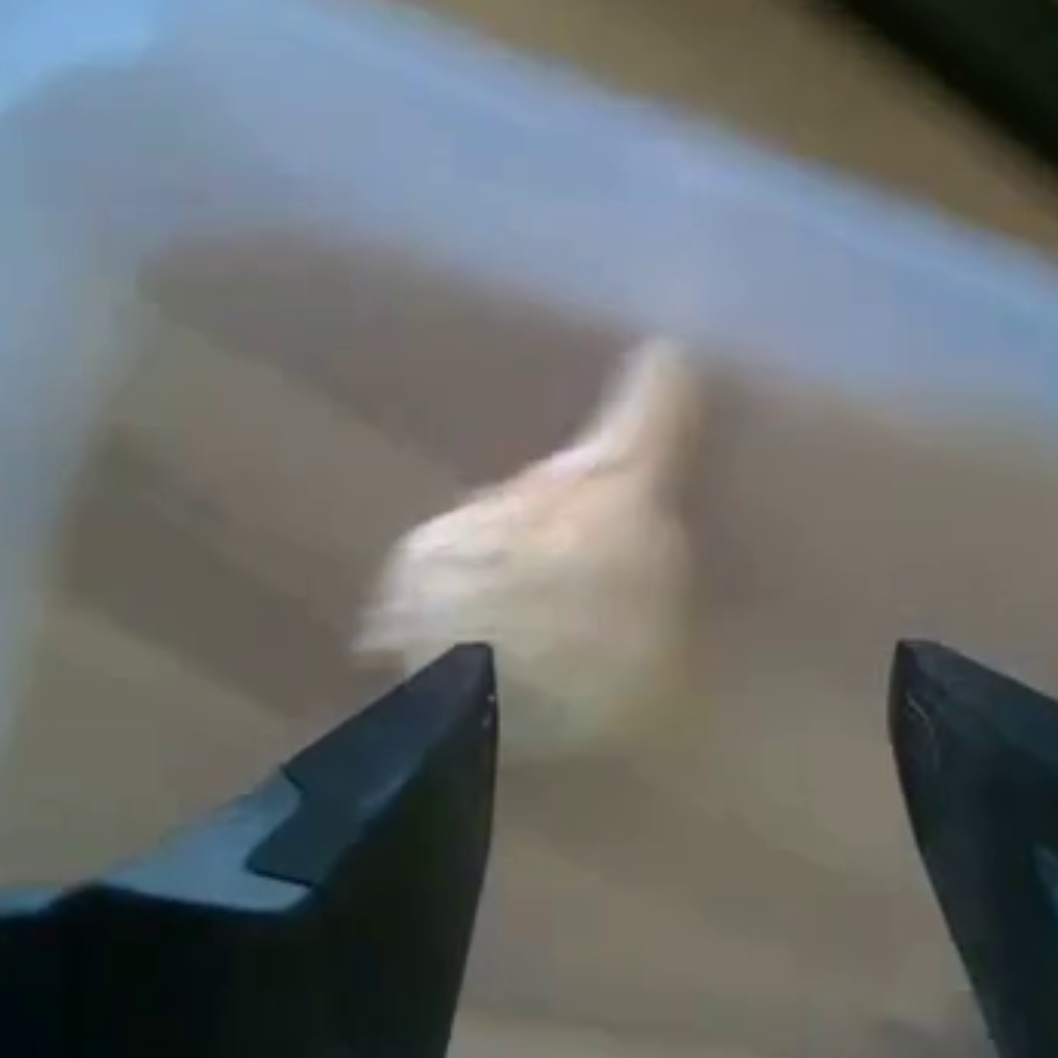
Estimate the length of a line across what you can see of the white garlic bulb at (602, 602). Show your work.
Physical size ≈ 4.5 cm
Opposite edges: (505, 482), (679, 697)
Apparent size = √((679 − 505)² + (697 − 482)²) = 277 px
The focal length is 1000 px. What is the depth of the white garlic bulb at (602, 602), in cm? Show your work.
Distance = focal length × physical size / apparent size = 1000 × 4.5 / 277 = 16.2 cm
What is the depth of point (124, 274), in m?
0.147
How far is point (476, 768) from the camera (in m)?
0.089
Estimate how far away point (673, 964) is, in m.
0.168
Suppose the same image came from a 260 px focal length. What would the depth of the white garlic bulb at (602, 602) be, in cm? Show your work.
Distance = focal length × physical size / apparent size = 260 × 4.5 / 277 = 4.2 cm
